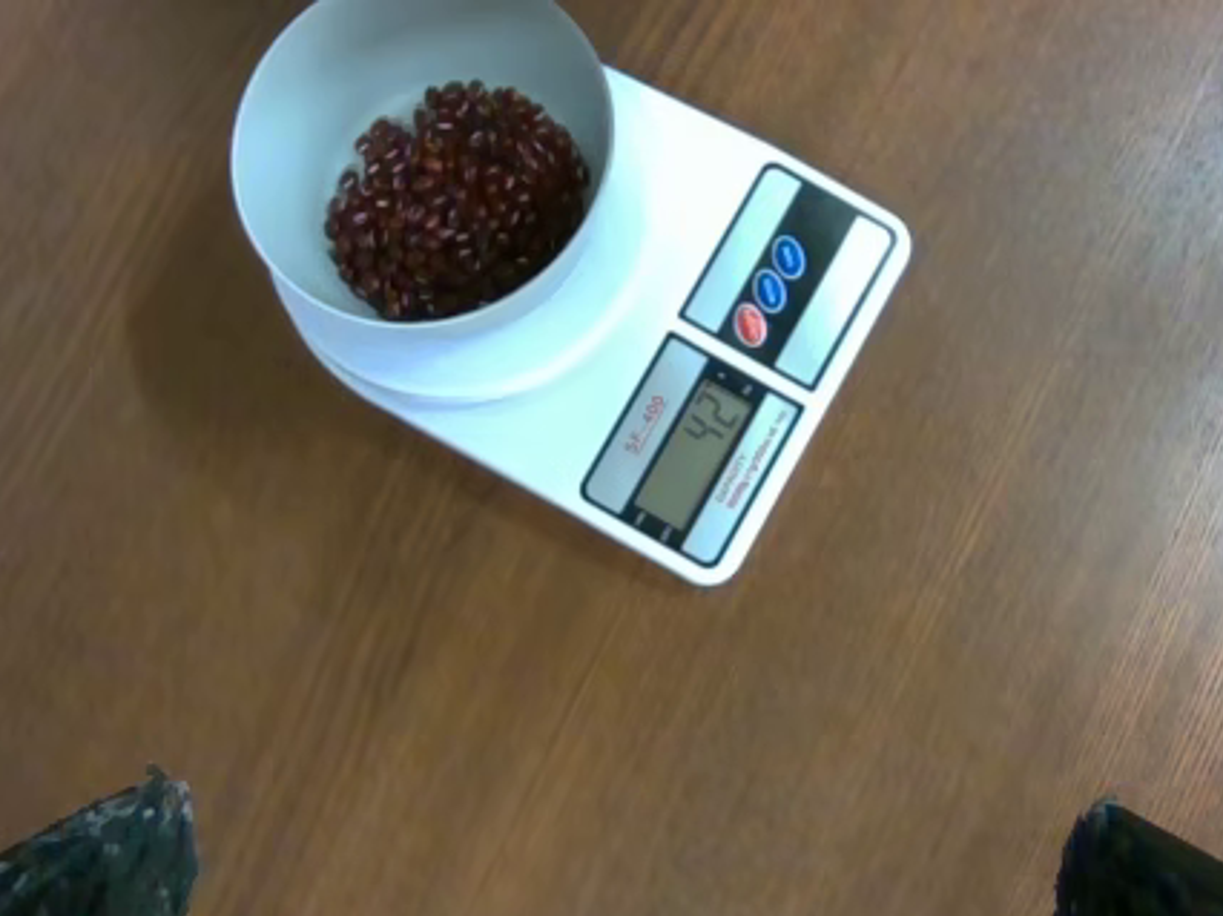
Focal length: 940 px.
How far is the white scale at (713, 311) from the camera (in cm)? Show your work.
Physical size ≈ 15.2 cm
Opposite edges: (487, 465), (689, 107)
Size in the image = √((689 - 487)² + (465 - 107)²) = 411 px
Depth = focal length · physical size / size in the image = 940 · 15.2 / 411 = 34.8 cm
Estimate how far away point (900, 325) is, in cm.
35.2
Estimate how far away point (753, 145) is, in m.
0.34
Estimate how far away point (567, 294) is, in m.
0.32
